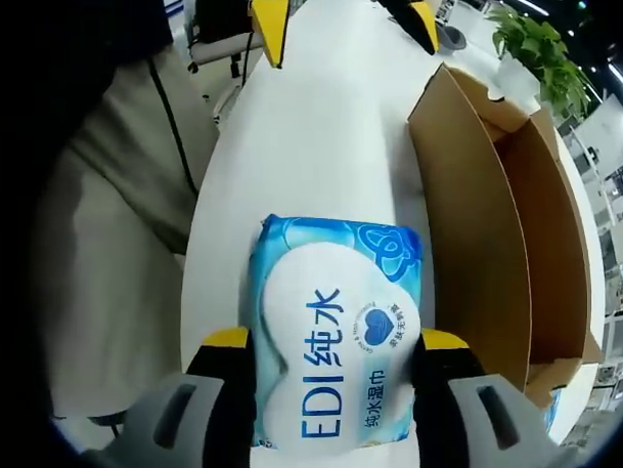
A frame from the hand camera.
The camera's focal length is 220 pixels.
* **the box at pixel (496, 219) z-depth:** 3.5 inches.
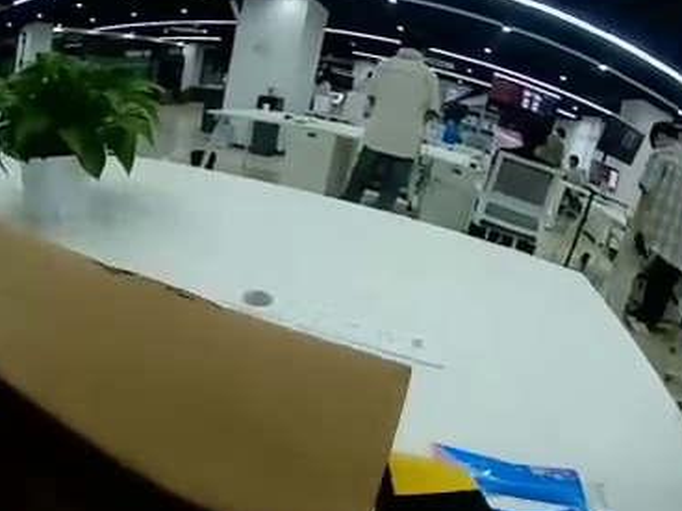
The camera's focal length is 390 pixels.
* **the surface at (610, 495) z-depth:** 10.8 inches.
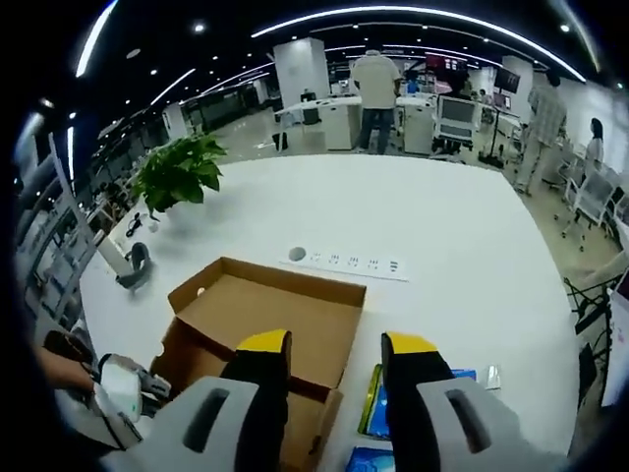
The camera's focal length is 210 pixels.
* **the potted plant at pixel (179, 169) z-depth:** 18.0 inches.
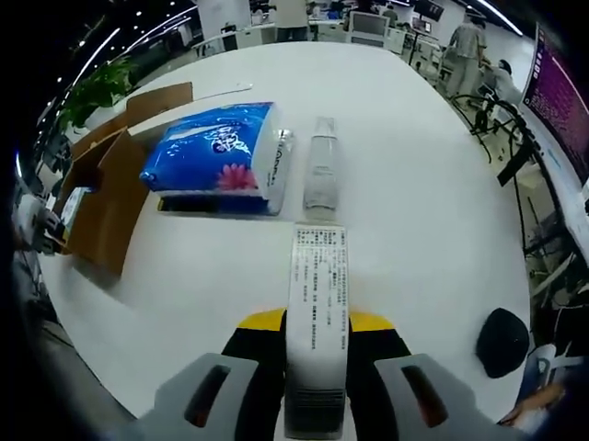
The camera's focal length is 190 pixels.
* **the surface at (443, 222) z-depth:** 6.6 inches.
